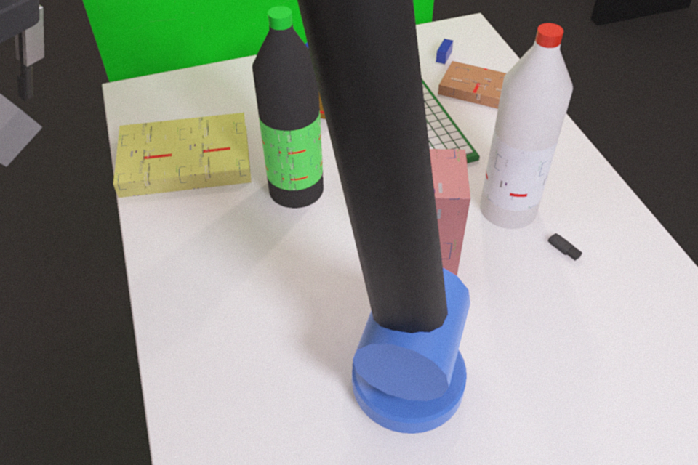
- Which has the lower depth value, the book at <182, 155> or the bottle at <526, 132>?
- The bottle.
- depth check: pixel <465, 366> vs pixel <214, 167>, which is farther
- Pixel <214, 167>.
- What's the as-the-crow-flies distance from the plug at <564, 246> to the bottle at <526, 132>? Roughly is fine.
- 20 centimetres.
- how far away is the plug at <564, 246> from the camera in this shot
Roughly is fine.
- 98 centimetres.
